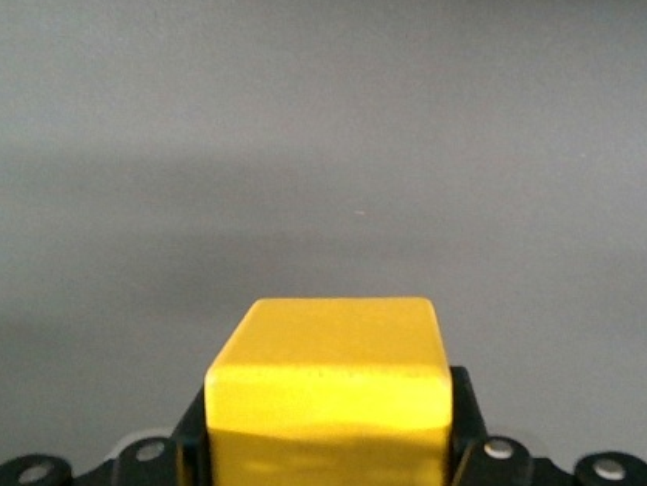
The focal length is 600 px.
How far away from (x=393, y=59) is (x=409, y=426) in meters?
0.29

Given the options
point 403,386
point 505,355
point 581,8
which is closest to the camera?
point 403,386

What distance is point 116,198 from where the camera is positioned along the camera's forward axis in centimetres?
41.6

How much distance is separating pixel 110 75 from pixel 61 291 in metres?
0.16

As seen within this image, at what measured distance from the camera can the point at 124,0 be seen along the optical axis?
1.235 ft

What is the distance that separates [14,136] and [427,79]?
27.9 cm

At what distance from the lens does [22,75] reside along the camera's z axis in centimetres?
40.0

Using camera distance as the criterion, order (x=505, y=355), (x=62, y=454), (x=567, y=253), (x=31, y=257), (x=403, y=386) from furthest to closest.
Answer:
(x=62, y=454) → (x=31, y=257) → (x=505, y=355) → (x=567, y=253) → (x=403, y=386)

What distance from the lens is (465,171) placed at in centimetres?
37.7

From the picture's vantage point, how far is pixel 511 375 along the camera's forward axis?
413 mm

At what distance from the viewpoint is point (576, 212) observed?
37.5 centimetres

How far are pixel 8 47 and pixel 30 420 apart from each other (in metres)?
0.27

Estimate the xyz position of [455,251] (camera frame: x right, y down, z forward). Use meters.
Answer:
(0.088, 0.005, 0.393)

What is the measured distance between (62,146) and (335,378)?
35.2 cm

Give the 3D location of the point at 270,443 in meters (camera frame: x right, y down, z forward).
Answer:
(-0.010, 0.040, 0.124)

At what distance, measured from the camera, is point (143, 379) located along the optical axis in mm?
453

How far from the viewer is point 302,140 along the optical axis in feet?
1.27

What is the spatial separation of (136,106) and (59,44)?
0.207ft

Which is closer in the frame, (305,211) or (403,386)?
(403,386)

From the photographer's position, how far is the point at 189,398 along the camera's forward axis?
45.2 centimetres

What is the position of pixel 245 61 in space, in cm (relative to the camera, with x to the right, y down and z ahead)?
(-4.9, -11.6, 37.7)

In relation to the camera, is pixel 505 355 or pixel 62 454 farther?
pixel 62 454

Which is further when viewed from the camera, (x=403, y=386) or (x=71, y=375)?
(x=71, y=375)
